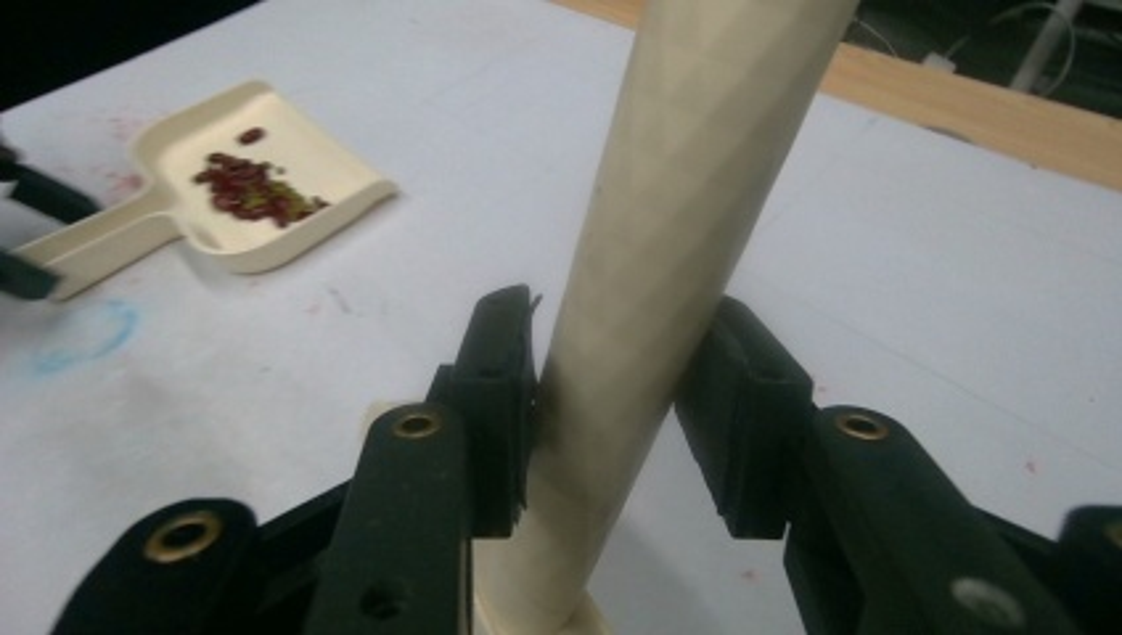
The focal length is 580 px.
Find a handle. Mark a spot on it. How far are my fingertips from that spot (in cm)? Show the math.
Where the fingertips would meet: at (605, 350), depth ≈ 11.2 cm
Handle: at (104, 244), depth ≈ 30.4 cm
Ahead = object depth − fingertip depth = 30.4 − 11.2 = 19.2 cm
Right of the fingertips ≈ -25.2 cm
Down from the fingertips ≈ -4.5 cm
Distance = √(ahead² + right² + down²) = √(19.2² + (-25.2)² + (-4.5)²) = 32.0 cm
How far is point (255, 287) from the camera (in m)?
0.296
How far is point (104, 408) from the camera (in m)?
0.258
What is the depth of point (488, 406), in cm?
7.4
